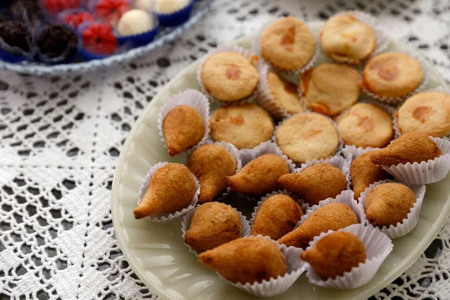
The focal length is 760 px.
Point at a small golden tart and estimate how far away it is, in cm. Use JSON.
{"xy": [241, 125], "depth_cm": 52.8}
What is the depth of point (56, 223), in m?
0.516
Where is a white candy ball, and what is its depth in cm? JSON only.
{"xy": [135, 22], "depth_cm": 62.1}
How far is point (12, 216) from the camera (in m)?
0.519
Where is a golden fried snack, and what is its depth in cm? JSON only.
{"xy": [246, 260], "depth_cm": 43.0}
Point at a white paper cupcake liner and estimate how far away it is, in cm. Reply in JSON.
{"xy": [362, 269], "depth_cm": 42.9}
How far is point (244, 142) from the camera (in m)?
0.520
